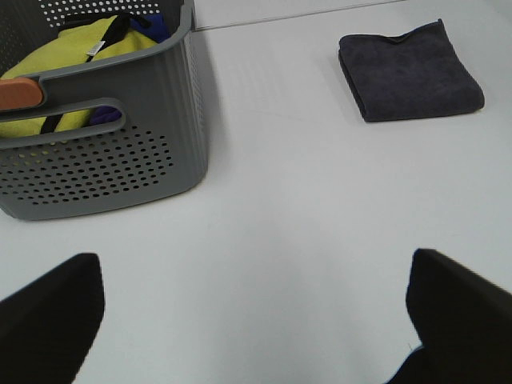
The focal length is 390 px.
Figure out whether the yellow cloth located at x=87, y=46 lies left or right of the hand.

Left, I think.

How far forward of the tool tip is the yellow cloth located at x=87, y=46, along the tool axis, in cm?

Approximately 39.1cm.

